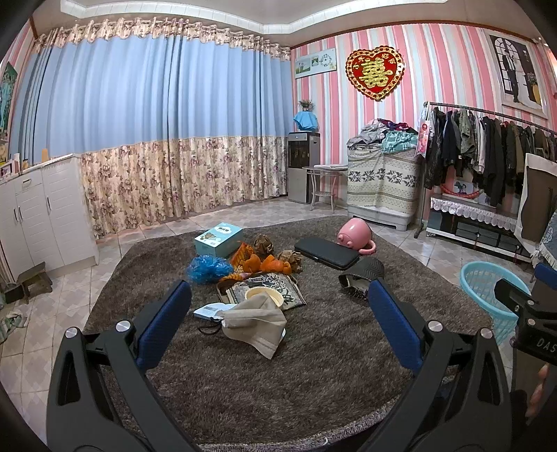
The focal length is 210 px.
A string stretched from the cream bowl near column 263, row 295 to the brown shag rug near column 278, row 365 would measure 103 millimetres.
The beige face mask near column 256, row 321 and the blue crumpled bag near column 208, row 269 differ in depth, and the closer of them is the beige face mask.
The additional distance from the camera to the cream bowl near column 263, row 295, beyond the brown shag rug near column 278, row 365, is 65 millimetres.
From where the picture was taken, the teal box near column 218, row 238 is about 497 millimetres away.
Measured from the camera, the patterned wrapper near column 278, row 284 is 376 millimetres away.
